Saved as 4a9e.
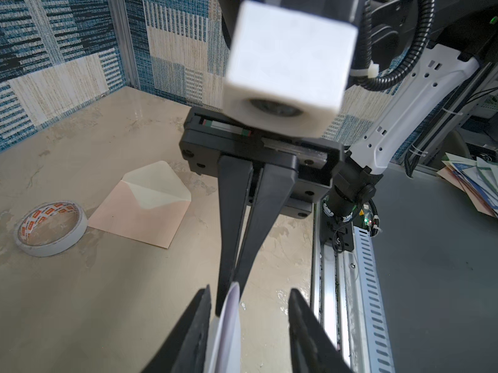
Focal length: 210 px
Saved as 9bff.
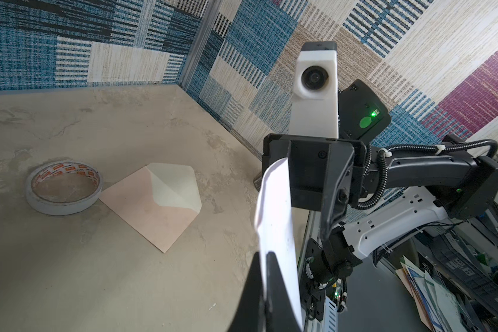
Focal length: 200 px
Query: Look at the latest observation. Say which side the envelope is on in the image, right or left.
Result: left
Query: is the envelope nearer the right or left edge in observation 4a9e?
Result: left
